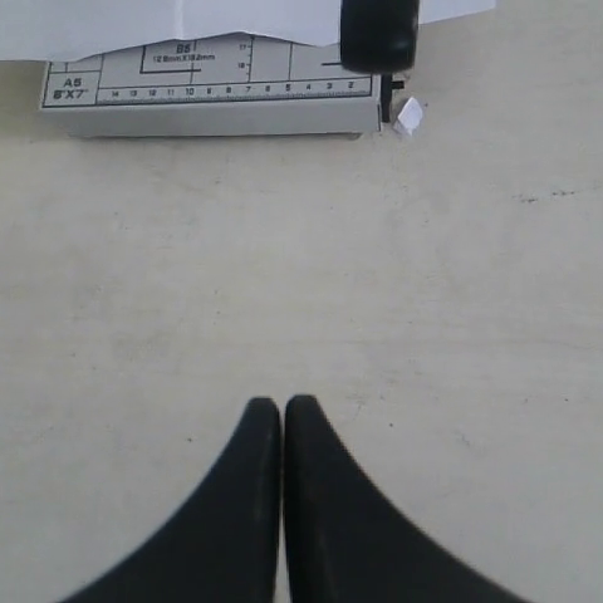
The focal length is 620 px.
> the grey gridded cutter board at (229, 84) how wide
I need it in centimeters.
5 cm
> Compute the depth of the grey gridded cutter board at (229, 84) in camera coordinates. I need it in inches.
12 in
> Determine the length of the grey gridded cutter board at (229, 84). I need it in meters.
0.18 m
